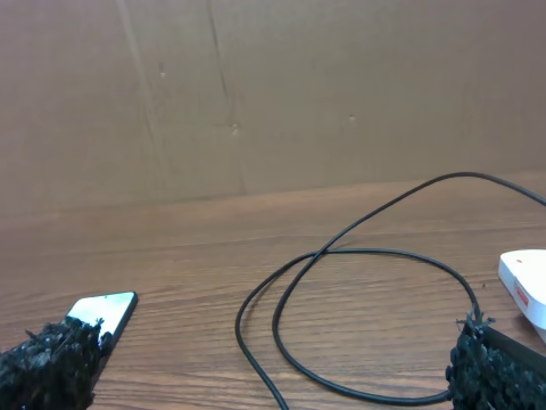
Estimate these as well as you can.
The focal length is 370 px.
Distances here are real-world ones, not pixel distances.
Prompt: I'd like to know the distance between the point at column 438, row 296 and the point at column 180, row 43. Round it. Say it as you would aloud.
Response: Fifty-one centimetres.

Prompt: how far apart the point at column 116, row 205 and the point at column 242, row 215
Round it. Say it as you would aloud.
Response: Twenty-nine centimetres.

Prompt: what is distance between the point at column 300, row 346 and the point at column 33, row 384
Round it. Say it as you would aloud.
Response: Twenty-nine centimetres.

